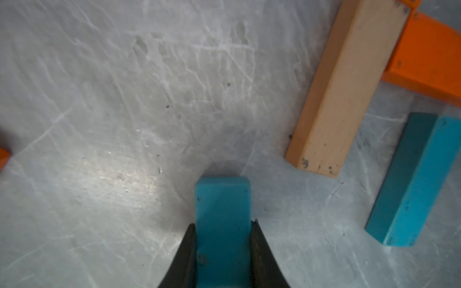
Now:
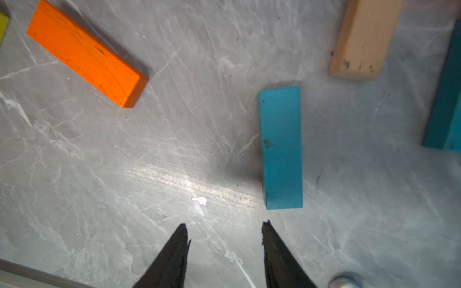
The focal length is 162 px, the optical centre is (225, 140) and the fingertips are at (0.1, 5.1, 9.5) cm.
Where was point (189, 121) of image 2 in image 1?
[93, 214]
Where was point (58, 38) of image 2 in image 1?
out of view
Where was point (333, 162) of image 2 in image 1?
[282, 250]
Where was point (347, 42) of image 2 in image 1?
[308, 138]
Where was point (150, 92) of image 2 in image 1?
[17, 173]
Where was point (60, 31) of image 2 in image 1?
out of view
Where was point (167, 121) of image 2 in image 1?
[55, 214]
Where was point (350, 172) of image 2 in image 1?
[298, 258]
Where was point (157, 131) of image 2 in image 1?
[37, 229]
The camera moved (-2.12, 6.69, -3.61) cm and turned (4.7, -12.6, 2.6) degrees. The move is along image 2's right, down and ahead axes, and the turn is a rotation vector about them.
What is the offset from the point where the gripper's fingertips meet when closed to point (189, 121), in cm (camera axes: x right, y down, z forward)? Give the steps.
In image 1: (93, 214)
Lens distortion: small
Without the rotation = (93, 214) rotated by (-4.7, 12.6, -2.6) degrees = (143, 224)
Shift in y = 224 - 121 = 103 px
Pixels from centre = 224 - 140 = 84 px
Depth = (focal length * move down - pixels from centre * move ahead) / shift = (162 * 6.69 - 84 * (-3.61)) / 103 = (1083.78 - (-303.24)) / 103 = 1387.02 / 103 = 13.5 cm
Right of the camera = (x - centre x) * depth / focal length = (189 - 225) * 13.5 / 162 = -3.0 cm
Down from the camera = (y - centre y) * depth / focal length = (121 - 140) * 13.5 / 162 = -1.6 cm
Offset = (right, down, depth) - fingertips = (-3.0, -1.6, 13.5) - (0.1, 5.1, 9.5) = (-3.1, -6.7, 4.0) cm
Would closing now pinch that exact spot? no
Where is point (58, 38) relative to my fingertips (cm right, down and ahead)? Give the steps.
In image 1: out of view, so can't triangulate
Estimated depth: about 12.3 cm
Right of the camera: about -12.7 cm
Down from the camera: about -7.3 cm
Offset = (right, down, depth) - fingertips = (-12.7, -7.3, 12.3) - (0.1, 5.1, 9.5) = (-12.8, -12.4, 2.8) cm
Would closing now pinch that exact spot? no
